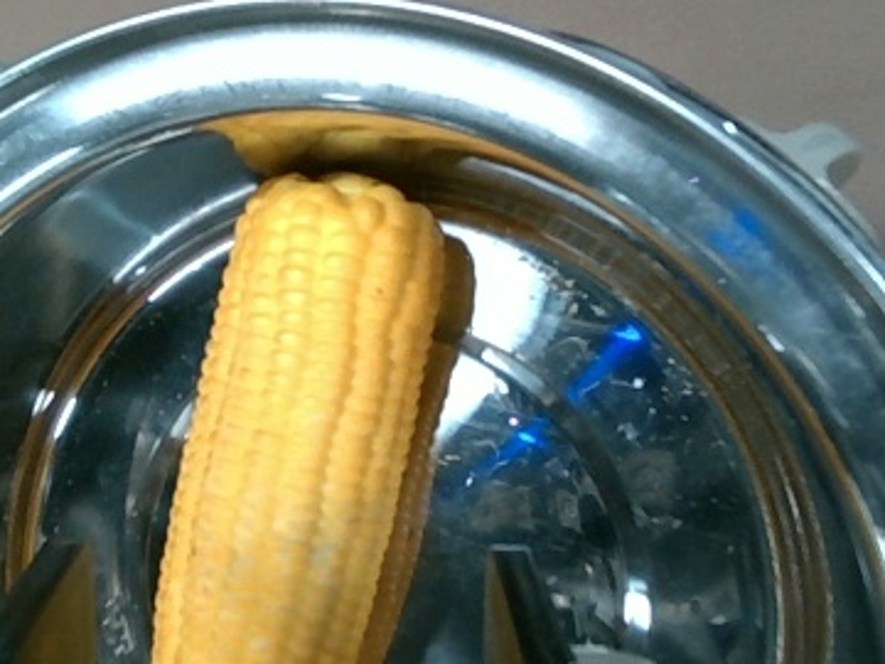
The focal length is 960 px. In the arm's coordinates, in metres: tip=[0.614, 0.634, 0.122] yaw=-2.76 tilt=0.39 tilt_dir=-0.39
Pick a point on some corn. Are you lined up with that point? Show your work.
Corn: pixel (306, 463)
Spot straight below the gripper: (353, 556)
Offset right in the image: about -0.008 m
Offset up in the image: about 0.020 m
Image right, in the arm's axes = (cos(yaw), sin(yaw)) = (cos(-2.76), sin(-2.76)) = (-0.928, -0.372)
Image up, in the arm's axes = (-sin(yaw), cos(yaw)) = (0.372, -0.928)
Move = offset right * image right + offset up * image up = -0.008 * (-0.928, -0.372) + 0.020 * (0.372, -0.928) = (0.015, -0.016) m
Target = tip + move = (0.614, 0.634) + (0.015, -0.016) = (0.629, 0.618) m
Length of the move = sqrt(0.015^2 + (-0.016)^2) = 0.022 m
Lined up (within 0.02 m)? 0.022 >= 0.02, so no
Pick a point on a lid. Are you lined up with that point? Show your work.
Lid: pixel (709, 407)
Spot straight below the gripper: (353, 556)
Offset right in the image: about 0.073 m
Offset up in the image: about 0.029 m
Image right, in the arm's axes = (cos(yaw), sin(yaw)) = (cos(-2.76), sin(-2.76)) = (-0.928, -0.372)
Image up, in the arm's axes = (-sin(yaw), cos(yaw)) = (0.372, -0.928)
Move = offset right * image right + offset up * image up = 0.073 * (-0.928, -0.372) + 0.029 * (0.372, -0.928) = (-0.057, -0.054) m
Target = tip + move = (0.614, 0.634) + (-0.057, -0.054) = (0.557, 0.580) m
Length of the move = sqrt((-0.057)^2 + (-0.054)^2) = 0.079 m
Lined up (within 0.02 m)? 0.079 >= 0.02, so no
